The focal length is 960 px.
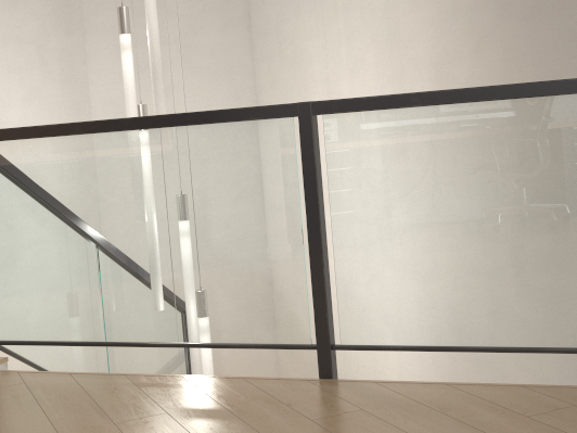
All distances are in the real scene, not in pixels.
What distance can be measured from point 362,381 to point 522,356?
128 centimetres

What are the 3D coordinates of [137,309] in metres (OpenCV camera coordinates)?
(-0.59, 0.36, 3.80)

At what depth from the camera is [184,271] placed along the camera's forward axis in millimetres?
3698

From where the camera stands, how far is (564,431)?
109 inches

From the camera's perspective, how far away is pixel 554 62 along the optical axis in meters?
3.97

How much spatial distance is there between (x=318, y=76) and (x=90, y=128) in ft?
8.37

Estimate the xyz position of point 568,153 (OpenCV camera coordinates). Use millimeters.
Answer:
(911, -205, 3123)

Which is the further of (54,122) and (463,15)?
(54,122)

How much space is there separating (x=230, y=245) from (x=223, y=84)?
3521 millimetres

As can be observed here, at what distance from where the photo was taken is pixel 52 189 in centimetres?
388

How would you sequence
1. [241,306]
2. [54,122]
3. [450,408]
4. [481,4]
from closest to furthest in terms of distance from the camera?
[450,408], [241,306], [481,4], [54,122]

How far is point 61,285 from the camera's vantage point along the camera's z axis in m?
3.91

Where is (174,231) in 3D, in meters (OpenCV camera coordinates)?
(-0.44, 0.06, 3.69)

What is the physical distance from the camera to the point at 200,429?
306 cm

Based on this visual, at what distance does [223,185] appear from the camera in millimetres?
3594

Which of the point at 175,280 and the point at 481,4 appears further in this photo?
the point at 481,4

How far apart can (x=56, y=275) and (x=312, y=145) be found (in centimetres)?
124

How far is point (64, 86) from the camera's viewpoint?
6.30 metres

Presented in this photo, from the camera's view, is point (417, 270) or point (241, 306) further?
point (241, 306)

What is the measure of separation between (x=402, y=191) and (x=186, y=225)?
0.86m

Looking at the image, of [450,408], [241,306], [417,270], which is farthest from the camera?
[241,306]

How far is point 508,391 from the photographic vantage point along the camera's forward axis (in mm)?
3189

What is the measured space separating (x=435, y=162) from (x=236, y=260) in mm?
843
